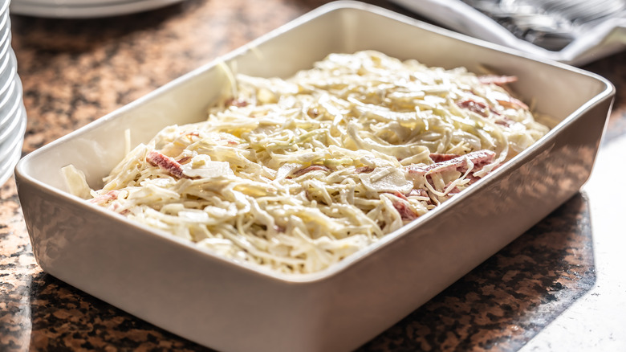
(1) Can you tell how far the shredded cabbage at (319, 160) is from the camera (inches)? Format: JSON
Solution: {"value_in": 24}
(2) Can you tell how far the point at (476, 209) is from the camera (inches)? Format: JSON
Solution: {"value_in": 22}
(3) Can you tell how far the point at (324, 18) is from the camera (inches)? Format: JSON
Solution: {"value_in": 30}
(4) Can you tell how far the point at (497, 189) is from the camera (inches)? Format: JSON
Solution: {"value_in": 22}
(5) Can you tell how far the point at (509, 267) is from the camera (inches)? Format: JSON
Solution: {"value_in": 24}
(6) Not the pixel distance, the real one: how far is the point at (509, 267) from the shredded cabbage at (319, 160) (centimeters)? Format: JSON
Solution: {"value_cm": 12}
